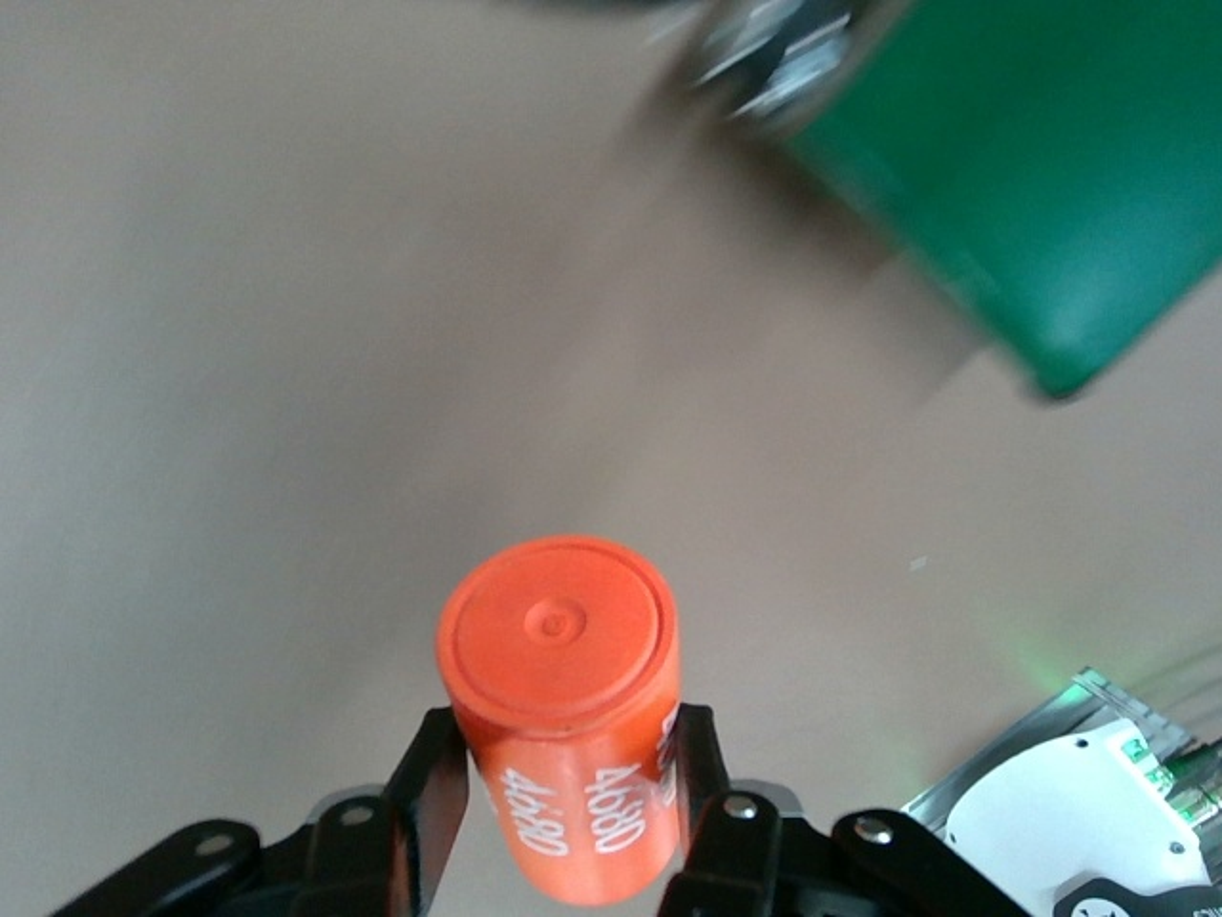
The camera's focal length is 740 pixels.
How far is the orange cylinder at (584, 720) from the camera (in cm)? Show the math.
Actual size ≈ 4.1 cm
Edge pixels: (461, 725), (677, 717)
Size in the image = √((677 - 461)² + (725 - 717)²) = 216 px
Distance from the camera = focal length × actual size / size in the image = 740 × 4.1 / 216 = 14.0 cm
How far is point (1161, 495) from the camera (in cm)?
41.7
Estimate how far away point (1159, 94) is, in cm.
20.3
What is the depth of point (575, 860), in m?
0.155
